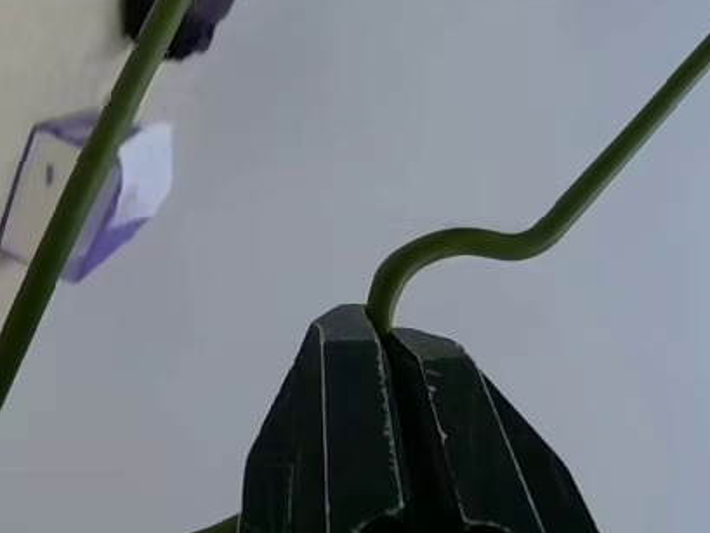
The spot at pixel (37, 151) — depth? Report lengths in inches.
Its depth is about 16.2 inches.

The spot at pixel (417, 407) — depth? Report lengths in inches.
Its depth is about 2.8 inches.

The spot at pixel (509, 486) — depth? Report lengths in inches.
Its depth is about 2.5 inches.

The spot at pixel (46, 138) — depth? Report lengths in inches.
Its depth is about 16.3 inches.

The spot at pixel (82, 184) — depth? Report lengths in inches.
Its depth is about 4.2 inches.

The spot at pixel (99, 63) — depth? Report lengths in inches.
Its depth is about 19.8 inches.

